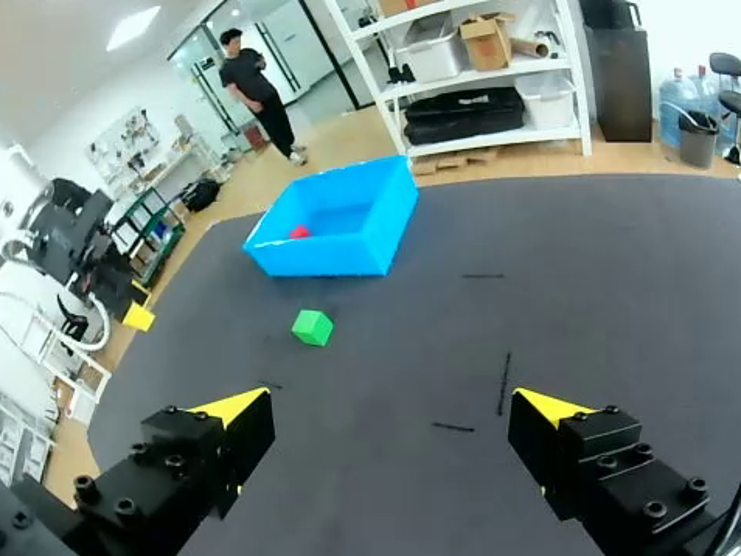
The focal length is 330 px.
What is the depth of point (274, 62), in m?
3.242
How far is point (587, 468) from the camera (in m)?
0.060
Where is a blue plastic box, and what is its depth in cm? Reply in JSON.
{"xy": [354, 207], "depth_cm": 53.0}
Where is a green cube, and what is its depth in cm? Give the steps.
Position in the image: (314, 330)
Edge pixels: (295, 319), (330, 336)
Span in the image = sqrt((330 - 295)**2 + (336 - 319)**2) = 39 px
Physical span ~ 4.5 cm
Depth = focal length * physical span / span in the image = 330 * 4.5 / 39 = 38.1 cm
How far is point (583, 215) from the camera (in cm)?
34.6
